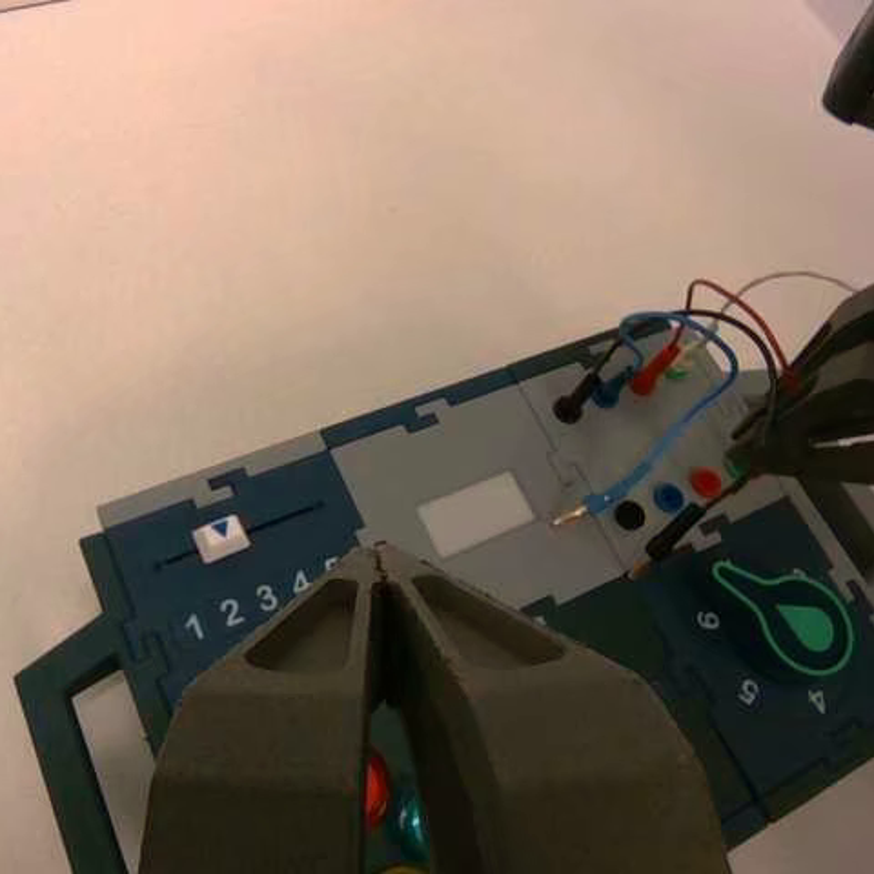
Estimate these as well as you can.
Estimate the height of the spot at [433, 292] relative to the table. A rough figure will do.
0 mm
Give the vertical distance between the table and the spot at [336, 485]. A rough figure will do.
85 mm
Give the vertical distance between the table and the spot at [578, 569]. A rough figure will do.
84 mm
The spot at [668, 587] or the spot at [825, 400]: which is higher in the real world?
the spot at [825, 400]
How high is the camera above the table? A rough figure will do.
393 mm
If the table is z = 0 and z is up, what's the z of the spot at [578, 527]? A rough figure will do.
84 mm
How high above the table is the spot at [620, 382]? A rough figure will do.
89 mm
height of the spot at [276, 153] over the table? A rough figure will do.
0 mm
